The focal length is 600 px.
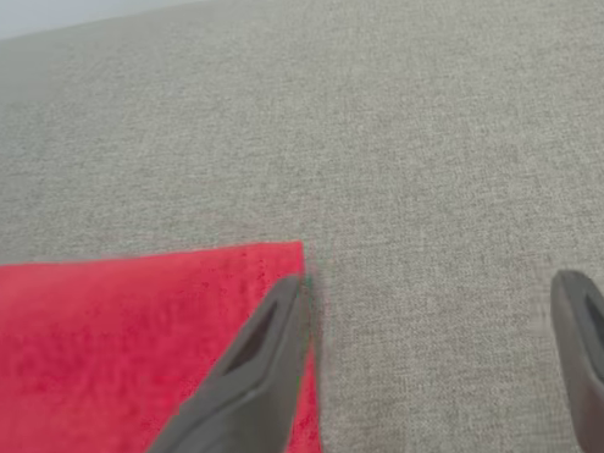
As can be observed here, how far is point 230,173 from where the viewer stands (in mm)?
253

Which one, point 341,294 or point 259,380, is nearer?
point 259,380

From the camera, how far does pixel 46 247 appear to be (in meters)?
0.251

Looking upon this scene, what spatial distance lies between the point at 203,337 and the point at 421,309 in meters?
0.064

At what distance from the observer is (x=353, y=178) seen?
0.231 meters

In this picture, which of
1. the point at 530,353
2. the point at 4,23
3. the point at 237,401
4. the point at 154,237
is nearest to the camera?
the point at 237,401

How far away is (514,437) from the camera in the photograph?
14.7 cm

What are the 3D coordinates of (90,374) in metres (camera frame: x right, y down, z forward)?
(-0.057, 0.041, 0.179)

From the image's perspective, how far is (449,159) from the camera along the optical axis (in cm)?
22.4

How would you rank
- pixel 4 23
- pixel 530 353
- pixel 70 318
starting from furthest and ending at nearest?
1. pixel 4 23
2. pixel 70 318
3. pixel 530 353

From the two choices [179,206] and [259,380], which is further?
[179,206]

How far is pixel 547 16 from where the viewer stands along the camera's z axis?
280 mm

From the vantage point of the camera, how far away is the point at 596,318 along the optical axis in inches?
3.54

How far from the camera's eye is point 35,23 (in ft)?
2.036

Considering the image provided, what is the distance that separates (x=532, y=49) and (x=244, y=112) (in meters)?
0.132

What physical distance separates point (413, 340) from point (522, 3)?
20.9 centimetres

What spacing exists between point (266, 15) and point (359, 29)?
0.070 metres

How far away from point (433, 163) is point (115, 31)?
0.253 m

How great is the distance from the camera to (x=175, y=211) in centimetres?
24.6

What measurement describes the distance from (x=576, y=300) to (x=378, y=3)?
28.5 centimetres

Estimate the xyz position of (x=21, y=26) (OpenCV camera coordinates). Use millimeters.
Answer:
(-246, -179, 625)

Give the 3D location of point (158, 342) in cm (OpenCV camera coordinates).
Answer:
(-3.9, 3.3, 17.9)

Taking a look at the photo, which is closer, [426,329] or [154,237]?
[426,329]
